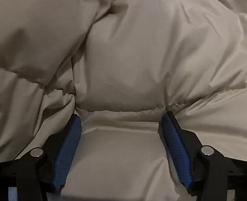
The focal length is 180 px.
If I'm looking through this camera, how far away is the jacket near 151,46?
That's 10.2cm.
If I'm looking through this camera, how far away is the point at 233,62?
That's 11.0cm.
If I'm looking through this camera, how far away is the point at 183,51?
That's 10.5cm.
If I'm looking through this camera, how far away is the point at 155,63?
That's 10.2cm.
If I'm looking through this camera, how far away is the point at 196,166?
That's 7.2cm.
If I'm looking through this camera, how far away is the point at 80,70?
That's 10.8cm.
